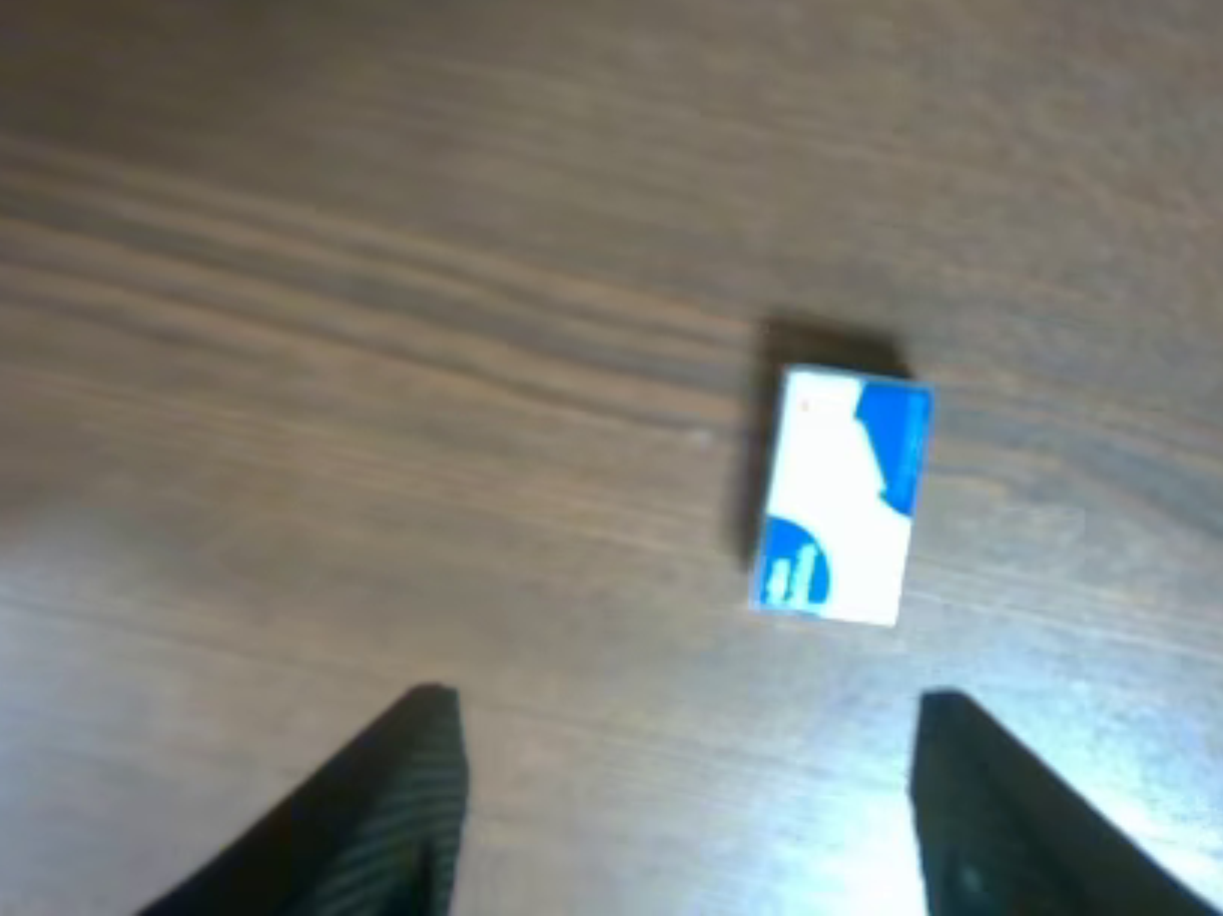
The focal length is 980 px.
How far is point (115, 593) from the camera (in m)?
0.224
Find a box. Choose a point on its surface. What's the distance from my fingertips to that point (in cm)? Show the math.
Where the fingertips would meet: at (689, 731), depth ≈ 9.5 cm
Box: at (851, 424), depth ≈ 20.2 cm
Forward = object depth - fingertip depth = 20.2 - 9.5 = 10.7 cm
Right of the fingertips ≈ 3.3 cm
Down from the fingertips ≈ -2.4 cm
Straight-line distance = √(forward² + right² + down²) = √(10.7² + 3.3² + (-2.4)²) = 11.5 cm
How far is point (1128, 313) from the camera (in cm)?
21.6
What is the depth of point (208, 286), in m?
0.218
